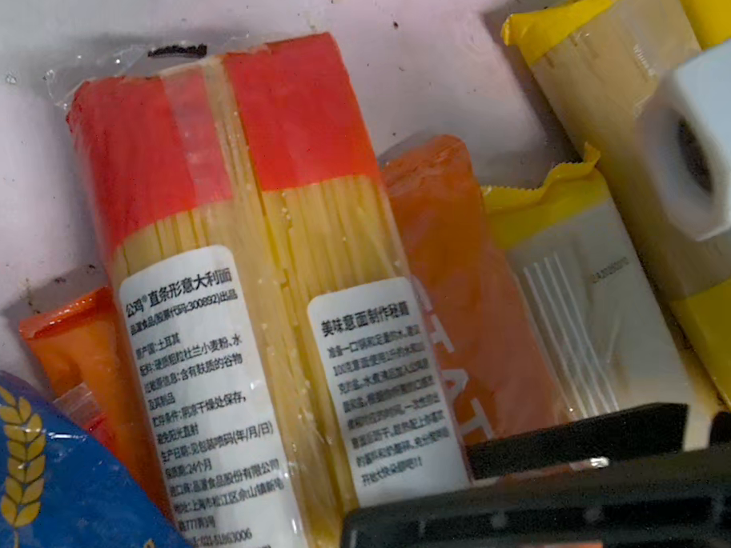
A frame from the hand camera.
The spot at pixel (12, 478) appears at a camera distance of 10.2 centimetres.
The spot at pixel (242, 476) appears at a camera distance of 11.6 centimetres.
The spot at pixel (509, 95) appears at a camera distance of 32.4 centimetres.
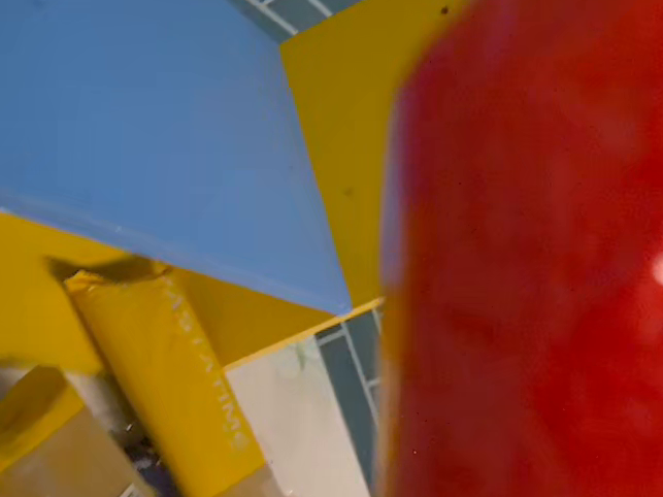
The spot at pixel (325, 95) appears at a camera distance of 56.2 centimetres.
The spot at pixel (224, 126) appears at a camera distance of 46.5 centimetres.
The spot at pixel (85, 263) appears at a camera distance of 52.6 centimetres.
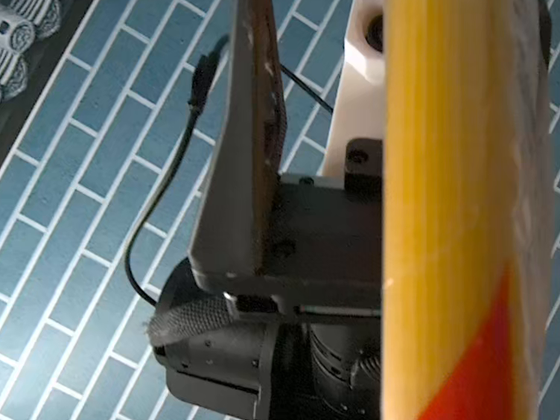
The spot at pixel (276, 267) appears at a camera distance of 16.3 centimetres.
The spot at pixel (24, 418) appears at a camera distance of 73.4 centimetres.
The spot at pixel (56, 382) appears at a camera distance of 72.9 centimetres.
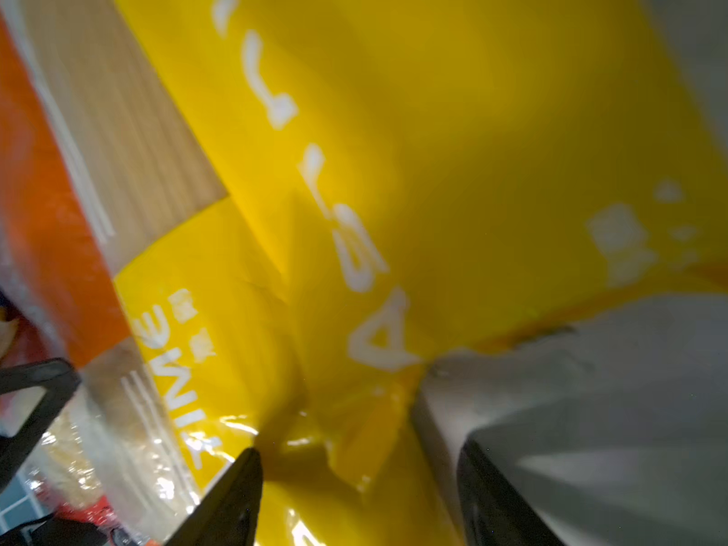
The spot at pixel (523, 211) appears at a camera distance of 6.3 centimetres.
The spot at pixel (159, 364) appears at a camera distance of 9.7 centimetres.
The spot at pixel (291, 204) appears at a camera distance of 7.3 centimetres.
